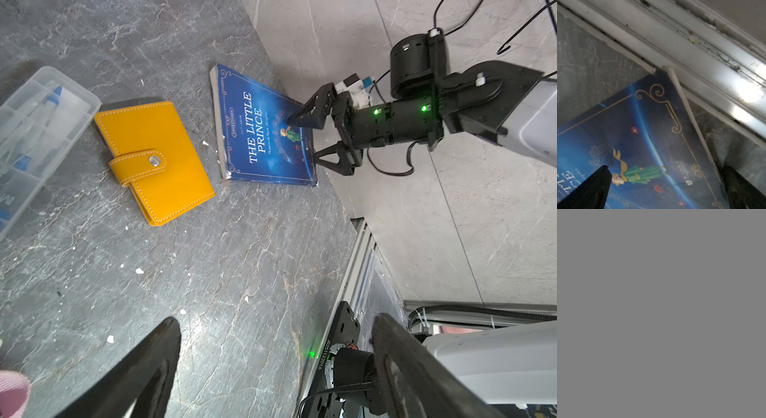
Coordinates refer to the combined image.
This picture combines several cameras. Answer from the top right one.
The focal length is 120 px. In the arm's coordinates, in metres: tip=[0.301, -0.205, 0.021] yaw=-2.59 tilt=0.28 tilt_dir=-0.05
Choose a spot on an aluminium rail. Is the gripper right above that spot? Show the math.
Aluminium rail: at (723, 72)
Where the gripper would land: (665, 171)
Error right in the image: about 0.039 m
Error up in the image: about 0.071 m
Image right, in the arm's axes = (cos(yaw), sin(yaw)) = (cos(-2.59), sin(-2.59)) = (-0.852, -0.524)
Image up, in the arm's axes = (-sin(yaw), cos(yaw)) = (0.524, -0.852)
Move = error right * image right + error up * image up = 0.039 * (-0.852, -0.524) + 0.071 * (0.524, -0.852) = (0.004, -0.081) m
New position = tip + move = (0.301, -0.205) + (0.004, -0.081) = (0.305, -0.286) m
Distance to move = sqrt(0.004^2 + (-0.081)^2) = 0.081 m
Lined up (within 0.02 m)? 0.081 >= 0.02, so no
